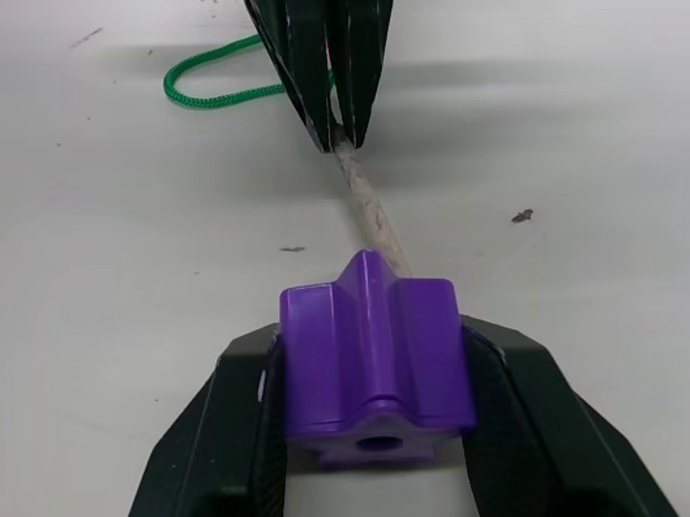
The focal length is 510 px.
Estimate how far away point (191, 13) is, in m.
0.172
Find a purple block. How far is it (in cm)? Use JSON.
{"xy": [376, 371], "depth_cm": 7.4}
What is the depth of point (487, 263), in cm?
12.1
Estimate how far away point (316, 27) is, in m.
0.101
